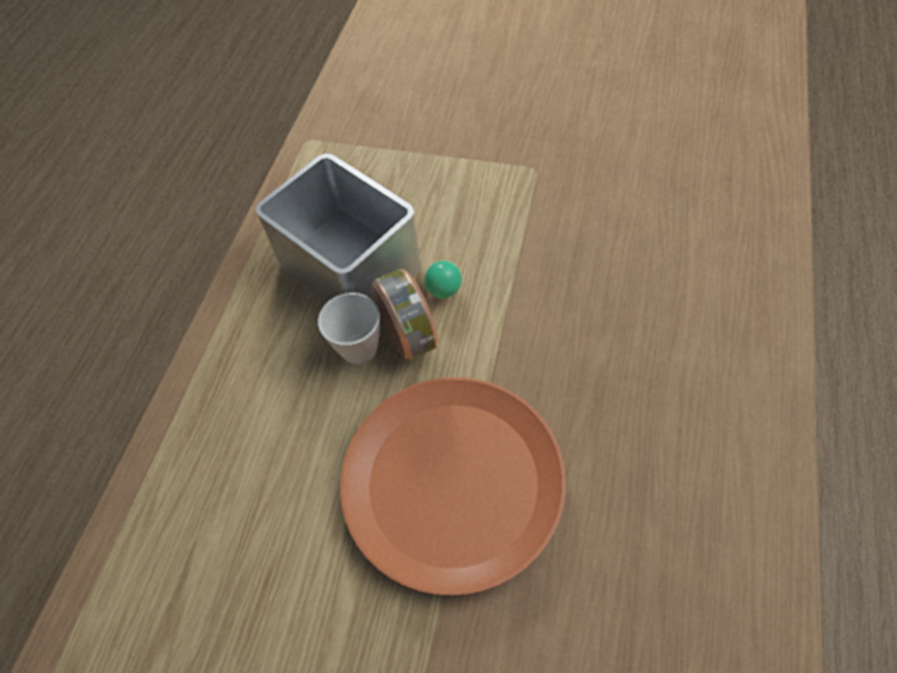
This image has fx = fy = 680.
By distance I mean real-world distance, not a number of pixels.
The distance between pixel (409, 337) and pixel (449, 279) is 9.4 cm.
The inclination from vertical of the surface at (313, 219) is 0°.
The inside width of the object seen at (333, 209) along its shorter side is 9.5 cm.
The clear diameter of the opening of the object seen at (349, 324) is 5.5 cm.
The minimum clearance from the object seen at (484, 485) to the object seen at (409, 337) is 2.3 cm.
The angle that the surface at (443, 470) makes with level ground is 0°.
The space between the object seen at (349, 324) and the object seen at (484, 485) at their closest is 5.0 cm.
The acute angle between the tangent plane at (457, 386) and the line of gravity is 57°.
